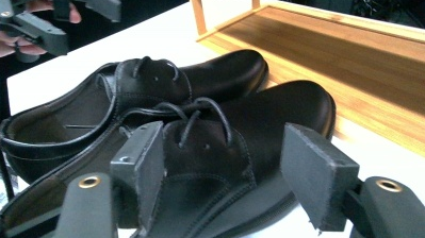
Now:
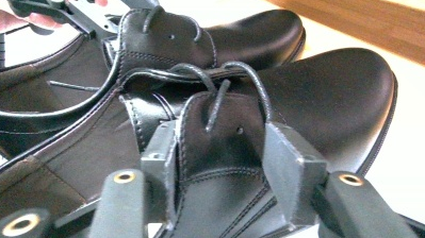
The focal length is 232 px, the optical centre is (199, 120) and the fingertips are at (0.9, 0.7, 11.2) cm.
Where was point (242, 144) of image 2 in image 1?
[209, 156]
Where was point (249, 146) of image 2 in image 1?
[215, 157]
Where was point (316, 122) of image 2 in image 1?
[269, 139]
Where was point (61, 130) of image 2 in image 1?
[74, 155]
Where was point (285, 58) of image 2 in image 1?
[251, 89]
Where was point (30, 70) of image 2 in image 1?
[45, 110]
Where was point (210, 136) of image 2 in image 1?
[182, 149]
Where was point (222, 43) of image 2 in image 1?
[196, 80]
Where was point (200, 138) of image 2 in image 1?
[175, 150]
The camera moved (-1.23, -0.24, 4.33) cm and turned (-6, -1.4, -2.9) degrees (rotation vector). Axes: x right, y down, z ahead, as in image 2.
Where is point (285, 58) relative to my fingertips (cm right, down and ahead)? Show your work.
In image 1: (251, 89)
Lens distortion: small
Corrected for the turn = (251, 89) rotated by (6, 1.4, 2.9) degrees = (260, 66)
Disparity in x = 260 - 285 = -25 px
Pixels from centre = 260 - 199 = 61 px
Depth = (focal length * move right - pixels from centre * move ahead) / disparity = (232 * (-1.23) - 61 * 4.33) / (-25) = (-285.36 - 264.13) / (-25) = -549.49 / (-25) = 22.0 cm
Right of the camera = (x - centre x) * depth / focal length = (285 - 199) * 22.0 / 232 = 8.2 cm
Down from the camera = (y - centre y) * depth / focal length = (58 - 120) * 22.0 / 232 = -5.9 cm
From the fingertips = (right, down, depth) - fingertips = (8.2, -5.9, 22.0) - (0.9, 0.7, 11.2) = (7.3, -6.6, 10.8) cm
Between the fingers? no
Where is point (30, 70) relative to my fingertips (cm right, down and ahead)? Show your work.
In image 1: (45, 110)
Lens distortion: small
Corrected for the turn = (45, 110) rotated by (6, 1.4, 2.9) degrees = (53, 78)
Disparity in x = 53 - 30 = 23 px
Pixels from centre = 53 - 199 = -146 px
Depth = (focal length * move right - pixels from centre * move ahead) / disparity = (232 * (-1.23) - (-146) * 4.33) / 23 = (-285.36 - (-632.18)) / 23 = 346.82 / 23 = 15.1 cm
Right of the camera = (x - centre x) * depth / focal length = (30 - 199) * 15.1 / 232 = -11.0 cm
Down from the camera = (y - centre y) * depth / focal length = (70 - 120) * 15.1 / 232 = -3.3 cm
From the fingertips = (right, down, depth) - fingertips = (-11.0, -3.3, 15.1) - (0.9, 0.7, 11.2) = (-11.9, -4.0, 3.9) cm
Between the fingers? no
